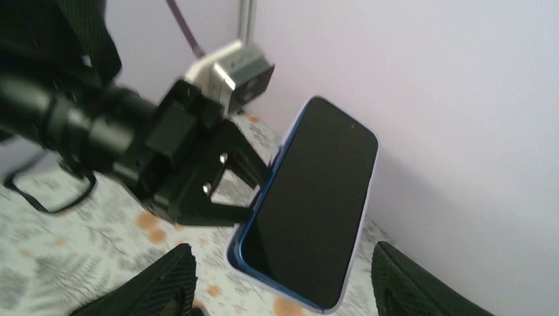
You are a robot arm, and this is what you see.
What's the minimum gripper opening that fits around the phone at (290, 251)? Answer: 70 mm.
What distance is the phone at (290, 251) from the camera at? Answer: 163 mm.
